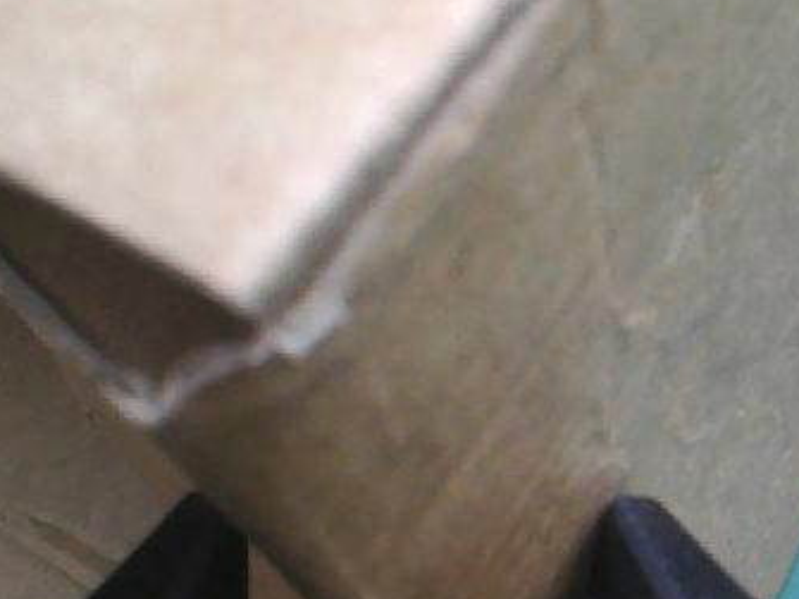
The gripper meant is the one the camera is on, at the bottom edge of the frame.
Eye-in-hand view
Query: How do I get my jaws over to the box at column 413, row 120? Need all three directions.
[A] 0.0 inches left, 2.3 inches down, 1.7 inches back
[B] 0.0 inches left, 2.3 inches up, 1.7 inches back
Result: [B]
